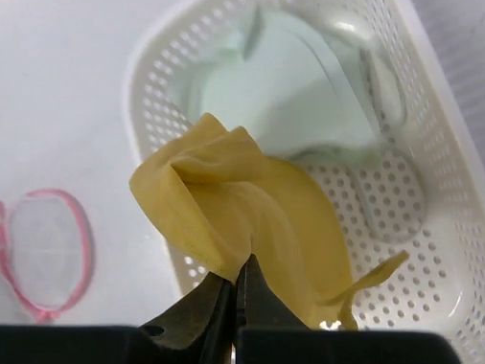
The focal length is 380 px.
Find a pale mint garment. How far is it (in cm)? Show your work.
Location: (270, 79)
Opposite edges: (221, 38), (323, 156)
Size in pixels = √((323 - 221)² + (156 - 38)²) = 156 px
True size ≈ 13.7 cm
Depth = focal length × true size / size in pixels = 380 × 13.7 / 156 = 33.4 cm
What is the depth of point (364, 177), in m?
0.34
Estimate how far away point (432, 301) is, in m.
0.32
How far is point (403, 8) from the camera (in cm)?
24.8
